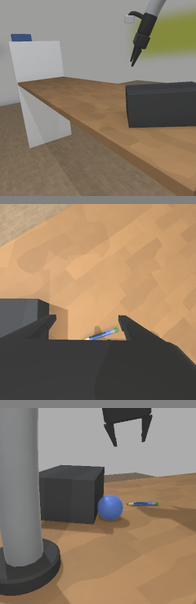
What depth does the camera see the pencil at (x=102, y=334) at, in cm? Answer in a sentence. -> That's 29.0 centimetres.
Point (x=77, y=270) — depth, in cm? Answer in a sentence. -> The camera is 30.3 centimetres from point (x=77, y=270).
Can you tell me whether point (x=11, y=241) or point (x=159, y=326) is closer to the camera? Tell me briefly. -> Closer: point (x=11, y=241)
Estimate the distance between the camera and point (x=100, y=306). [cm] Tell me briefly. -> 30.6 centimetres, roughly.
